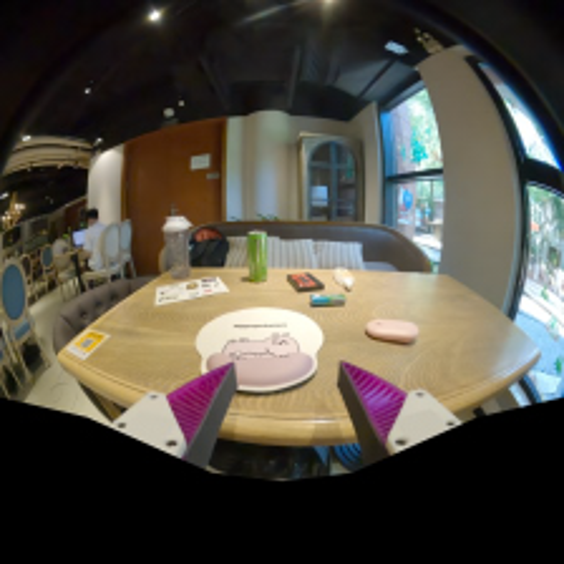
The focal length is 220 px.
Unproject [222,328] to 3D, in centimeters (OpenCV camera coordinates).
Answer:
(-11.6, 9.2, 41.3)

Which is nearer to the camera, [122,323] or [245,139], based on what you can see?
[122,323]

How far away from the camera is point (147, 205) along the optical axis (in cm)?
284.9

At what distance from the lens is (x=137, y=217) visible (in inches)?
113.70

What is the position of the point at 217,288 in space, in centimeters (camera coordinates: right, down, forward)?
(-18.9, 2.0, 62.6)

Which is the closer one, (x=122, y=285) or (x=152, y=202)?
(x=122, y=285)

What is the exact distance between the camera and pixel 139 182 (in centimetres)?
272.0

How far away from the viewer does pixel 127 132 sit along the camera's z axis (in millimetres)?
2259

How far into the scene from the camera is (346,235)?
1.617 meters

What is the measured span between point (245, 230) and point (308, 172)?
1.339 meters

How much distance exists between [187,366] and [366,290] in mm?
499

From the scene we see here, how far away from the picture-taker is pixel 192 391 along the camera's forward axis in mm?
106

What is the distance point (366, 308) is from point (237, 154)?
3046 mm

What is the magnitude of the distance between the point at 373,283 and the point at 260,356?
0.469 meters

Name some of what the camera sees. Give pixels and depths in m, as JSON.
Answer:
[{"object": "pink mouse", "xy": [391, 331], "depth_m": 0.363}]

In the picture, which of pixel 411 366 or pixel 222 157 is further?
pixel 222 157

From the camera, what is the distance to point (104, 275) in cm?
200.6

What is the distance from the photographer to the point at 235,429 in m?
0.207
